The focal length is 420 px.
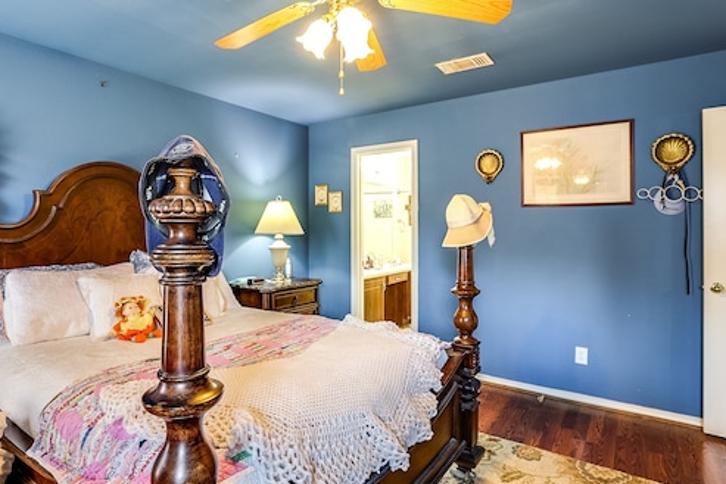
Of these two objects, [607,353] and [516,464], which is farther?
[607,353]

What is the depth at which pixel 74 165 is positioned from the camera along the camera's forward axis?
2698 millimetres

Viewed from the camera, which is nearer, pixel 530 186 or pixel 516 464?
pixel 516 464

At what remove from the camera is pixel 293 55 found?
106 inches

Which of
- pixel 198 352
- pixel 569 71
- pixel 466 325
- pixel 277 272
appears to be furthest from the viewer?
pixel 277 272

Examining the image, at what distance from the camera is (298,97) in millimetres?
3603

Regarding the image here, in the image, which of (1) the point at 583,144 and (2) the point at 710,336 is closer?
(2) the point at 710,336

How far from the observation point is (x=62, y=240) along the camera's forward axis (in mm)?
2535

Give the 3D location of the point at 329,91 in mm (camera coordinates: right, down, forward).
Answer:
(-284, -1238, 3444)

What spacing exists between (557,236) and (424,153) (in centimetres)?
134

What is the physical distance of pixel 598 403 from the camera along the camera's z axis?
320cm

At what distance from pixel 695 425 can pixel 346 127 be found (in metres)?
3.70

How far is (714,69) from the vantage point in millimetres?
2801

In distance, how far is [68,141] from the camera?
8.74 ft

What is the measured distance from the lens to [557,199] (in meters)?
3.34

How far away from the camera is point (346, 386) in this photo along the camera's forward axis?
144 cm

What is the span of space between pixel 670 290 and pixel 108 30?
3.91 m

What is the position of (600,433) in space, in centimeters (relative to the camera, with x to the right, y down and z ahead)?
(153, 124, 279)

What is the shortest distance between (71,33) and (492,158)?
305cm

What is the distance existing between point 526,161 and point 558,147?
0.25 metres

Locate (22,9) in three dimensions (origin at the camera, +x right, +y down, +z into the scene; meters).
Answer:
(-1.75, -1.20, 2.10)

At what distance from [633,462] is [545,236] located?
1613 millimetres

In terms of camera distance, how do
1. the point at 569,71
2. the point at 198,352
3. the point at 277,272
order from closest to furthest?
the point at 198,352
the point at 569,71
the point at 277,272
